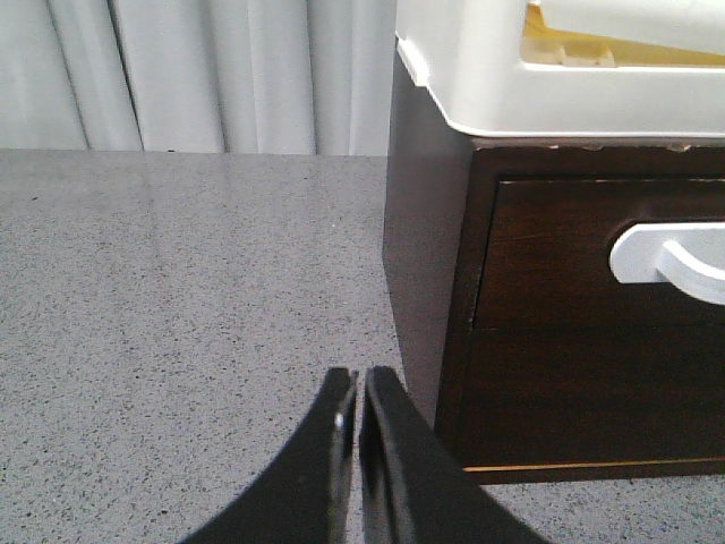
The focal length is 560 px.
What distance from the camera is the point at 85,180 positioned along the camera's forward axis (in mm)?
664

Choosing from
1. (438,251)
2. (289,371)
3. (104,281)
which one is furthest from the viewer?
(104,281)

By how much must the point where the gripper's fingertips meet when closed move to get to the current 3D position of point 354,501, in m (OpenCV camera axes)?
(-0.005, 0.110, 0.203)

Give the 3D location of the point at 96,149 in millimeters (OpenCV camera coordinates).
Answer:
(-351, -132, 742)

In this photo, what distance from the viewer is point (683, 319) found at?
272 millimetres

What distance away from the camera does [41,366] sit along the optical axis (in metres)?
0.41

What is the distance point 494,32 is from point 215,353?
0.31 m

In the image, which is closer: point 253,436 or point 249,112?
point 253,436

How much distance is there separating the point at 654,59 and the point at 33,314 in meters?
0.46

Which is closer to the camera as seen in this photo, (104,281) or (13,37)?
(104,281)

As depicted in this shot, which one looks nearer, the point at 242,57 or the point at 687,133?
the point at 687,133

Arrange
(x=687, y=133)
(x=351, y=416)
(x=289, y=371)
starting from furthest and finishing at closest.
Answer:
(x=289, y=371) > (x=687, y=133) > (x=351, y=416)

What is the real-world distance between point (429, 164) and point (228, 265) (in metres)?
0.28

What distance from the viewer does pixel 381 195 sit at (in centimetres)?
65.6

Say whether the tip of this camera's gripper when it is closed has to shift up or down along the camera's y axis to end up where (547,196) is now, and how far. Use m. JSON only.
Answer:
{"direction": "up", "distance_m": 0.055}

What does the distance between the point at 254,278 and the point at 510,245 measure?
12.15 inches

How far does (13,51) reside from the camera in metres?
0.67

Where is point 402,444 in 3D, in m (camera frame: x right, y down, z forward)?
(0.006, 0.029, 0.083)

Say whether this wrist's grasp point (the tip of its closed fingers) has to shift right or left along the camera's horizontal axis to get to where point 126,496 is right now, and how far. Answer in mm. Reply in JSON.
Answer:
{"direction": "left", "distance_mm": 134}

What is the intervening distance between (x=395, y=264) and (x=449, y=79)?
225 millimetres

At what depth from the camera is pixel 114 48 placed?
0.67m

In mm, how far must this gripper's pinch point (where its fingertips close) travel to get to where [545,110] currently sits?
154

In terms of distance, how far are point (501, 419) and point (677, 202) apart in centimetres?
14.2

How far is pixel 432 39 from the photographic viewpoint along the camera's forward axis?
279 millimetres

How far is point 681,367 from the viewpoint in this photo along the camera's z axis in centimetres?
28.9

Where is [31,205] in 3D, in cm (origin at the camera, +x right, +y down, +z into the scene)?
(-35.8, -4.7, 60.8)

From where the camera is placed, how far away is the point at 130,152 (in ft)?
2.43
